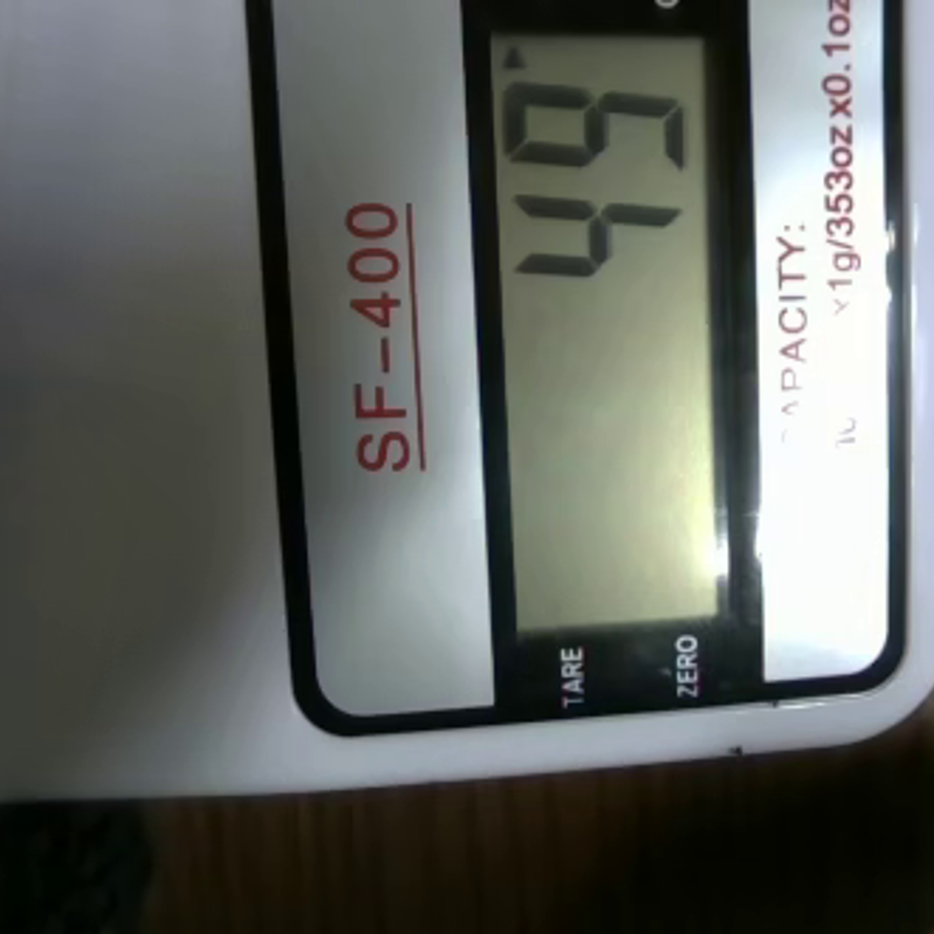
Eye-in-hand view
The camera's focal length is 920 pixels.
The displacement from the fingertips to the display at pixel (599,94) in the end-effector frame is 0.2 cm to the right, 7.0 cm up and 2.1 cm forward.
Counting only the direction the gripper points, the scale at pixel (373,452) is ahead of the jaw tips by 0.6 cm.
For the TCP to aim directly at the scale, the required in-plane correction is 1.8 cm to the left and 4.0 cm up.
